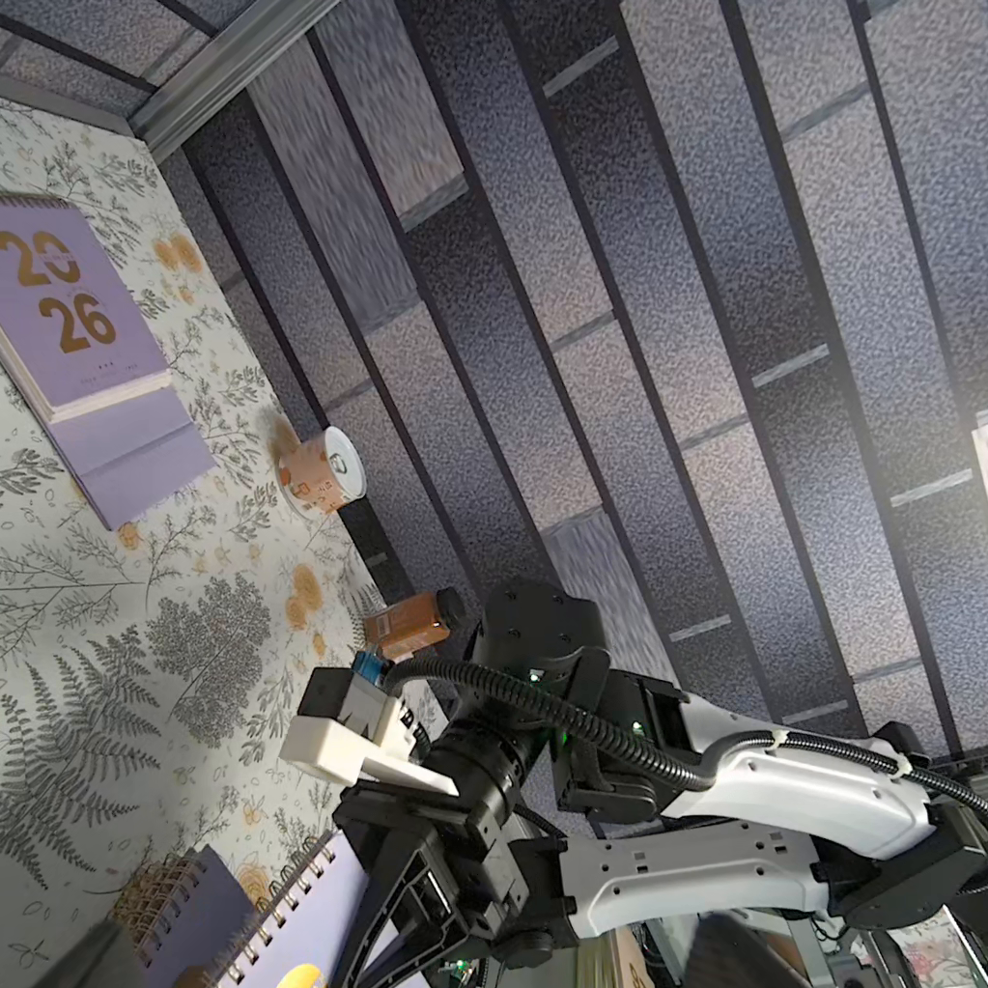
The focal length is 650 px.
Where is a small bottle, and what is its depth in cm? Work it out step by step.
Pixel: (425, 617)
Edges: (366, 647), (463, 602)
Size in pixels = √((463 - 366)² + (647 - 602)²) = 107 px
Actual size ≈ 11.5 cm
Depth = focal length · actual size / size in pixels = 650 · 11.5 / 107 = 69.9 cm
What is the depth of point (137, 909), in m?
0.34
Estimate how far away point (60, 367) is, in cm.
43.8
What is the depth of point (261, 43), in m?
0.66
